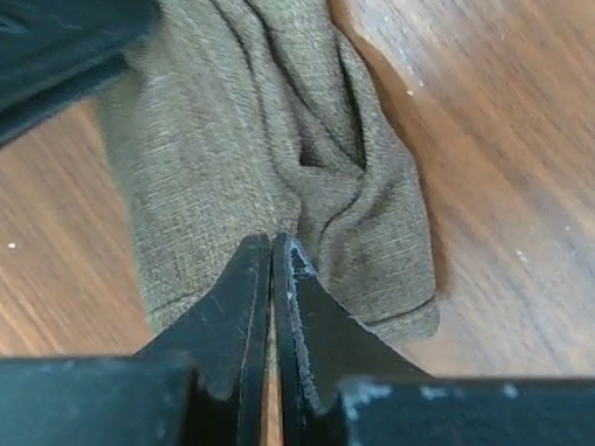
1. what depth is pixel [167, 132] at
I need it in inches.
6.9 inches.
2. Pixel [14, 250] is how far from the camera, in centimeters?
25.1 centimeters.
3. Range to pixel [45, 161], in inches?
8.9 inches.
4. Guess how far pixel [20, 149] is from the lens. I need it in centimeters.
22.8 centimeters.
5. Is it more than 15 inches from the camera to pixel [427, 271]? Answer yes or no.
No.
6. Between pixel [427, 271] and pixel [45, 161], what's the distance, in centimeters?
13.8 centimeters.
